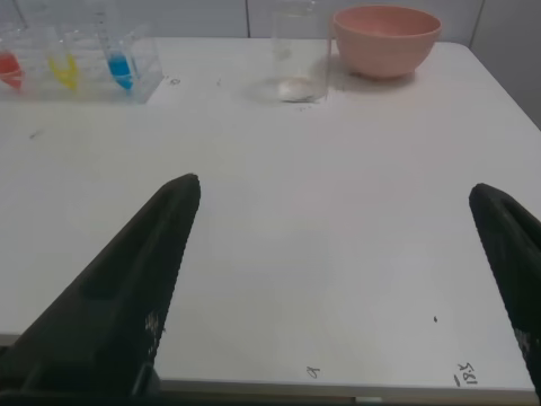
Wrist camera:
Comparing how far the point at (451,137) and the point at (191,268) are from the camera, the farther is the point at (451,137).
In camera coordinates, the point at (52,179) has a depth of 0.375m.
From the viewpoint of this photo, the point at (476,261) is 0.270m away.
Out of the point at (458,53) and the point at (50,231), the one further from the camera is the point at (458,53).
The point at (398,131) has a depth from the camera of 0.414m.
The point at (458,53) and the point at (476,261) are 0.461m apart.
